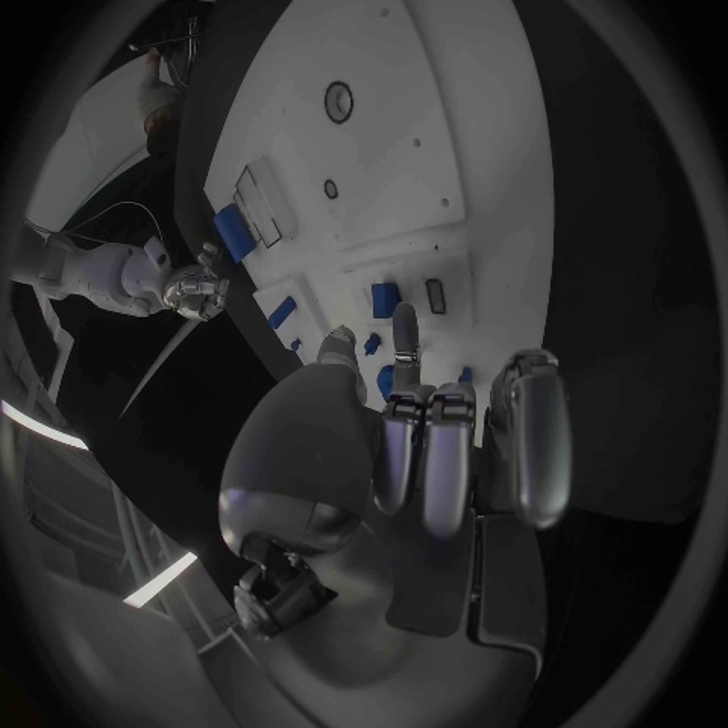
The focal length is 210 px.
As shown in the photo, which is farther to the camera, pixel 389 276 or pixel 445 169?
pixel 389 276

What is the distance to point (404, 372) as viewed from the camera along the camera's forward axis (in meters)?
0.124

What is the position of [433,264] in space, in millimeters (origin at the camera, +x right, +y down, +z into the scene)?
(44, -53, 127)

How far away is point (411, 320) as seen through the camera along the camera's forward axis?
0.123m

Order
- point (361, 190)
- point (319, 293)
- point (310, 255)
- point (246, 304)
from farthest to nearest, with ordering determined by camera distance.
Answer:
point (246, 304) > point (319, 293) > point (310, 255) > point (361, 190)

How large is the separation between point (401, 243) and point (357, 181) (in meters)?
0.047

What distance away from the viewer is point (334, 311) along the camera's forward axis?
9.42 inches

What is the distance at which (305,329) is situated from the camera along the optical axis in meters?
0.281

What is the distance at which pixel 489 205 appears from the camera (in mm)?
90

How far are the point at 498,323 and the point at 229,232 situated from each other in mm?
298

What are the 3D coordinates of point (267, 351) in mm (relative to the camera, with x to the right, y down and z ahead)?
(-281, -32, 545)

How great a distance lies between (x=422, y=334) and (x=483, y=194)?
4.38 inches

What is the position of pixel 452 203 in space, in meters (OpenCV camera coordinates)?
(0.047, -0.072, 0.095)

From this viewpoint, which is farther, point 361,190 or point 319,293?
point 319,293

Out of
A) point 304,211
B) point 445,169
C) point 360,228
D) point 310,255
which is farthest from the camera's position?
point 310,255

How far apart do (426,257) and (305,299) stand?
15.6cm

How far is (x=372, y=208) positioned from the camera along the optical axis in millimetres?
124

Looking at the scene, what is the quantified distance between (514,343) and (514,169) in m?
0.097

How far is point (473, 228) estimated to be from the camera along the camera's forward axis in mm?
103

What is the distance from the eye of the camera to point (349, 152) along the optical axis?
0.344ft

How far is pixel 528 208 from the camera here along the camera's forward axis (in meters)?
0.077

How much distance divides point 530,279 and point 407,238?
85 mm

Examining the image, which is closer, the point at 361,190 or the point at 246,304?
the point at 361,190
